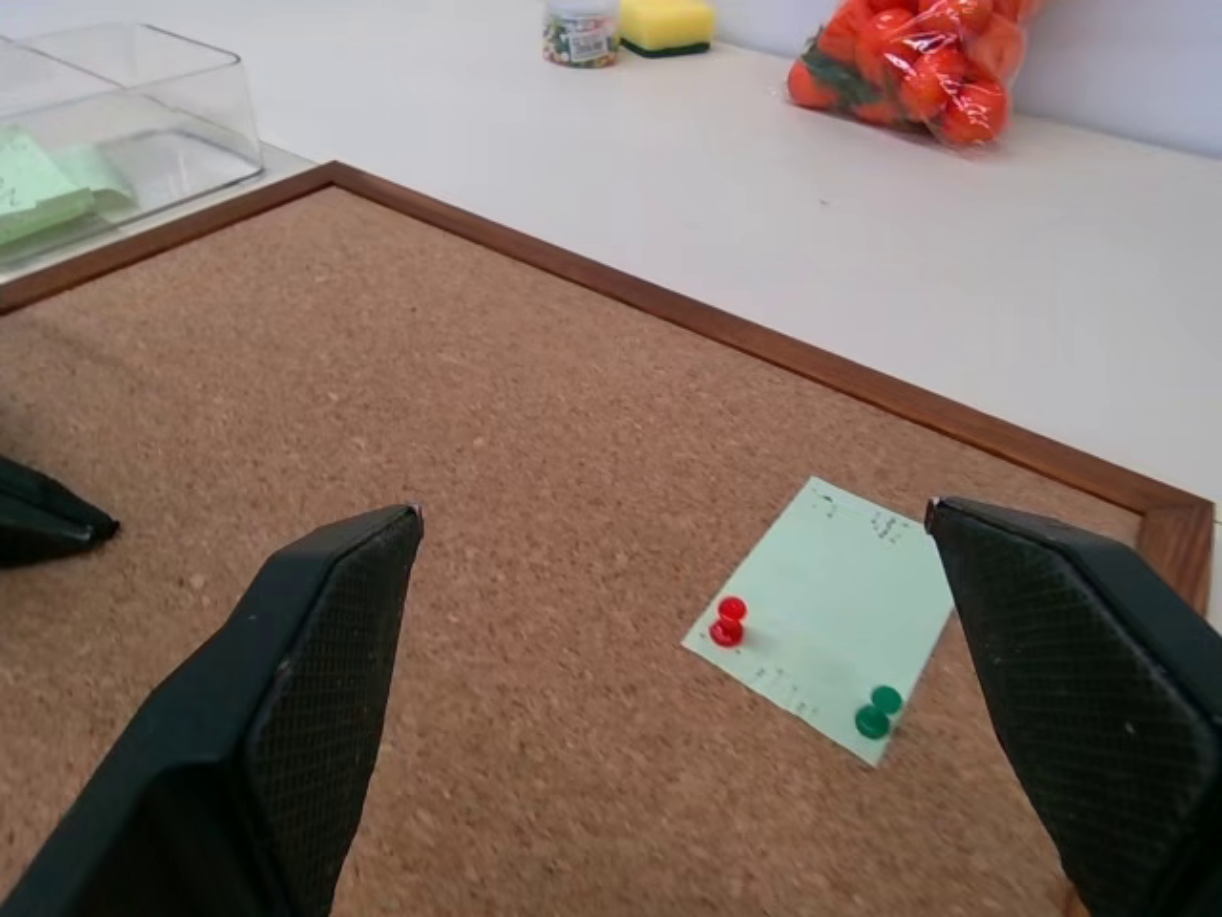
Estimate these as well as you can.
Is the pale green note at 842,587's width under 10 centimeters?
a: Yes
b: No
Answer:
a
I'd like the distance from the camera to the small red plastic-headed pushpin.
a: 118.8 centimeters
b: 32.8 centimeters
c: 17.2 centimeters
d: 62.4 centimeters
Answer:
c
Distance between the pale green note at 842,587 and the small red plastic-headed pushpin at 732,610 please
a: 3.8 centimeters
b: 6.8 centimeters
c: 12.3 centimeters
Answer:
a
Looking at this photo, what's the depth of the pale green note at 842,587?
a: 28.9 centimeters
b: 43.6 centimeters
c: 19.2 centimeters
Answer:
c
